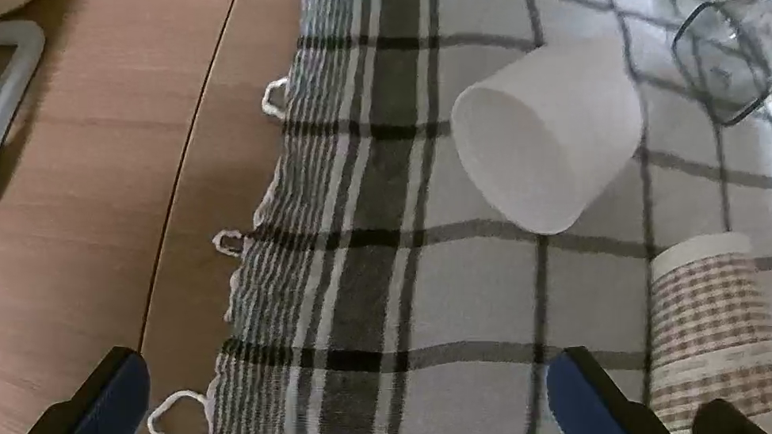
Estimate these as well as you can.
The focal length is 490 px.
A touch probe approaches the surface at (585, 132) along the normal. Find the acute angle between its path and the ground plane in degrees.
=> 62
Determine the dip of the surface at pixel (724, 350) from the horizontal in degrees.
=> 37
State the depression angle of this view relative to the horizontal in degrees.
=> 71
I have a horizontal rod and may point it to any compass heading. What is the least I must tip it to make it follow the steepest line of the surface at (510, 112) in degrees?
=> 86
